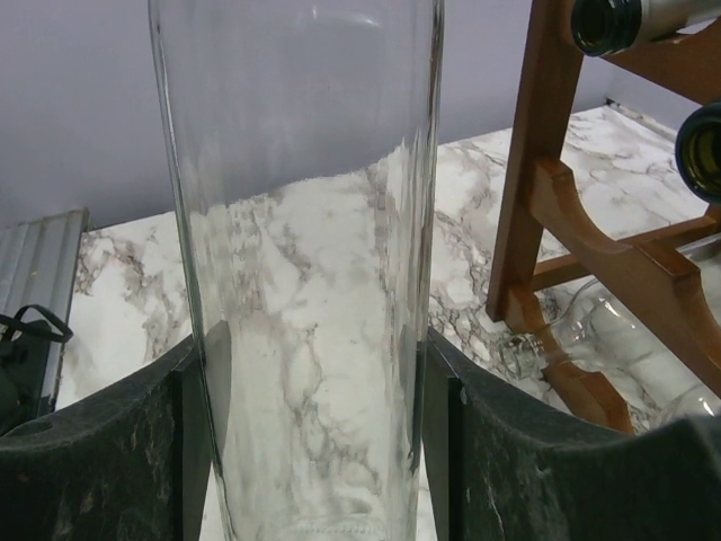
closer to viewer pixel (554, 437) vs pixel (132, 239) = Pixel (554, 437)
pixel (463, 264) z-depth = 0.469 metres
camera range to pixel (544, 135) = 0.303 metres
pixel (593, 123) observed depth = 0.658 metres
pixel (292, 175) camera distance = 0.087 metres
lens-to-pixel (52, 423) distance = 0.075 metres
